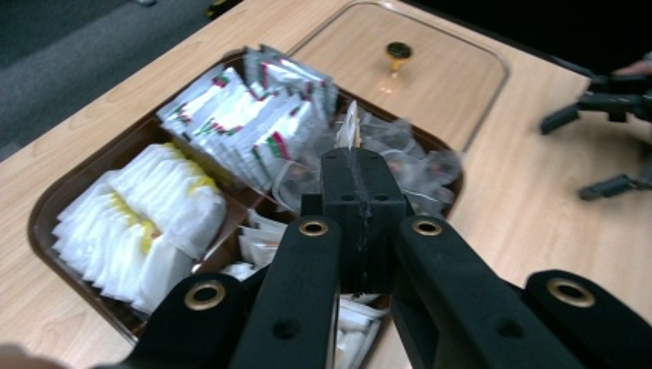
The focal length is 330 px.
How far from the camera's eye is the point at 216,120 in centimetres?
29.4

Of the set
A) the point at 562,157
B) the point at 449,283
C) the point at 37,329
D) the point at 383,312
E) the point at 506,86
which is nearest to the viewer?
the point at 449,283

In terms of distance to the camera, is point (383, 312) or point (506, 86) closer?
point (383, 312)

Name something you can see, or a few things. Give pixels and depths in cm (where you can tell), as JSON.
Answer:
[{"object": "sachet", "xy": [349, 132]}, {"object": "tray", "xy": [46, 219], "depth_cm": 24.2}]

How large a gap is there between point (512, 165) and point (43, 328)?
17.58 inches

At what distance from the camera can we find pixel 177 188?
27.5cm

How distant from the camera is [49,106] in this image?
1.17 meters

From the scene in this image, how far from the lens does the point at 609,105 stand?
33.0 centimetres

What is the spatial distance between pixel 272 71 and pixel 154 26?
1363 mm

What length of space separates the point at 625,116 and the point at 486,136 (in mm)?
128

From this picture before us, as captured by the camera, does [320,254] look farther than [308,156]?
No

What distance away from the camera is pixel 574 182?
347 mm

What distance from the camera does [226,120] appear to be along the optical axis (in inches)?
11.51

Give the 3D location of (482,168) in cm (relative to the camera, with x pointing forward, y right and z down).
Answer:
(35.0, 16.6, -1.6)

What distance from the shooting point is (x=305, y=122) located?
28.8 cm

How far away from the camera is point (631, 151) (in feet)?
1.22

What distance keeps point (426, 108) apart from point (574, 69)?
0.23m

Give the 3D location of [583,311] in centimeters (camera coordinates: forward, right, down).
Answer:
(5.5, 4.3, 2.1)
